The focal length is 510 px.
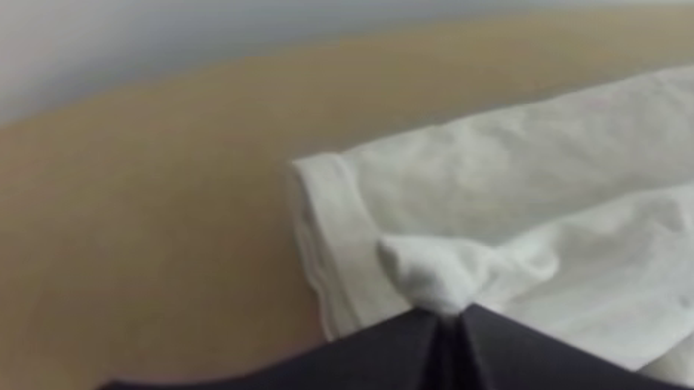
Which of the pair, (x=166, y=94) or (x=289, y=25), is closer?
(x=166, y=94)

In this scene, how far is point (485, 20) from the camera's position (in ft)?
0.970

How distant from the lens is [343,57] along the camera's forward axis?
28.0 centimetres

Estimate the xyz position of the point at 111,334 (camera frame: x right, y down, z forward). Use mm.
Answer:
(-94, 54, 182)

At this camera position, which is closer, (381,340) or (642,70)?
(381,340)

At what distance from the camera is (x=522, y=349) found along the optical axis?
0.223 ft

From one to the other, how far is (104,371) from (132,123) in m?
0.141

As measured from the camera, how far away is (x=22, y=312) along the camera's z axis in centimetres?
19.2

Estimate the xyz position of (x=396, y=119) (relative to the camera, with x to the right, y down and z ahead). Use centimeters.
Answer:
(2.3, -3.6, 24.1)

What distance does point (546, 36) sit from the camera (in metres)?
0.277

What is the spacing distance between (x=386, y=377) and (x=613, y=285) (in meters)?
0.099

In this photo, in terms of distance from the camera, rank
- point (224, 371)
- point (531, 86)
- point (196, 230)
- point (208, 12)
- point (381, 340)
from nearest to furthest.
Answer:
point (381, 340)
point (224, 371)
point (196, 230)
point (531, 86)
point (208, 12)

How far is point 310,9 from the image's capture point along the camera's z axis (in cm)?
38.9

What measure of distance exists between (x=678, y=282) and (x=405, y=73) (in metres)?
0.176

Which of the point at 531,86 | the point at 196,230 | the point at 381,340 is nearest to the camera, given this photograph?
the point at 381,340

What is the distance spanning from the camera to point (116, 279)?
0.649 ft

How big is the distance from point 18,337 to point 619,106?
281 millimetres

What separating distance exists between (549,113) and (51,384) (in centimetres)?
23.3

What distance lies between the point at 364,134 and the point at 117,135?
13.6 cm

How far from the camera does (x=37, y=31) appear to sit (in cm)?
34.0

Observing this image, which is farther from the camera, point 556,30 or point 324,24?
point 324,24

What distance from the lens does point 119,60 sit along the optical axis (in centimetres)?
37.8

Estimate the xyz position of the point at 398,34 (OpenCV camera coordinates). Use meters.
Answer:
(0.028, -0.094, 0.290)
